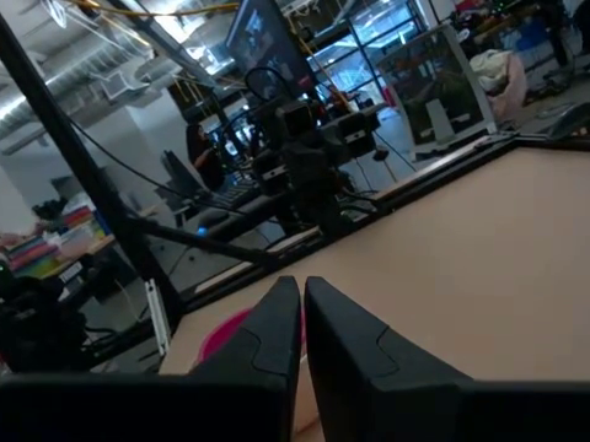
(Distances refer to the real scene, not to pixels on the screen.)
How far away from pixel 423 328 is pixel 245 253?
1.360 feet

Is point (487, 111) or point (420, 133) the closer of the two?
point (487, 111)

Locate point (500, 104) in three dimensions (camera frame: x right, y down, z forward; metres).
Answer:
(1.071, -0.608, 2.178)

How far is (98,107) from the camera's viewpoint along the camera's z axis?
4526mm

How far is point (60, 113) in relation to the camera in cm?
69.6

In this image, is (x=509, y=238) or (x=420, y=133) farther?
(x=420, y=133)

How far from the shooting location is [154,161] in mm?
4708

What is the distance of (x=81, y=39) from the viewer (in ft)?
13.699

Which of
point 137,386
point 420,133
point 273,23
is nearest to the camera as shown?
point 137,386

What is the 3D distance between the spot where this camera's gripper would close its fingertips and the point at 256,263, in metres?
0.665

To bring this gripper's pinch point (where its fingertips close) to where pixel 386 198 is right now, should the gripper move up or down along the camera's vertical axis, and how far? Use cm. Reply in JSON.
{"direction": "up", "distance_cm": 6.4}

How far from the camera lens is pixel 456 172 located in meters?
0.758

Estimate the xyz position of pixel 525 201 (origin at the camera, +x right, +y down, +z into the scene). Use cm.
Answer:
(30.5, -2.5, 55.5)

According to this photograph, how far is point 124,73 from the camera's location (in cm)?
457.2

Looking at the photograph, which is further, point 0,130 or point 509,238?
point 0,130

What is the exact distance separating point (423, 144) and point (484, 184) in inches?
74.04

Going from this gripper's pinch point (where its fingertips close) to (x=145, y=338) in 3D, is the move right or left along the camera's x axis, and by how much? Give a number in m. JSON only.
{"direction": "left", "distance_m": 0.301}

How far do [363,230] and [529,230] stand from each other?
0.305 m

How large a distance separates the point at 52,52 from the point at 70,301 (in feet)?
14.582

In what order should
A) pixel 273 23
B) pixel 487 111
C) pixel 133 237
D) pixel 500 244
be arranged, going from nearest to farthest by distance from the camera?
1. pixel 500 244
2. pixel 133 237
3. pixel 273 23
4. pixel 487 111

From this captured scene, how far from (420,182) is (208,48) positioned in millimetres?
3984

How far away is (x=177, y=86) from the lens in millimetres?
4655

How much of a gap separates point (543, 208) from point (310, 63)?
3.010 ft

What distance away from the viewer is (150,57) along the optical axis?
461.5cm

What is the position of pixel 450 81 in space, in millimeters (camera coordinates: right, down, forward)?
(861, -778, 2300)

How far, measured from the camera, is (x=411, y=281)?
1.656ft

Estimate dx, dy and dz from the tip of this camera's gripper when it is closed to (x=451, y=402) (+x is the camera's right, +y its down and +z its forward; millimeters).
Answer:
(14, -2, -71)
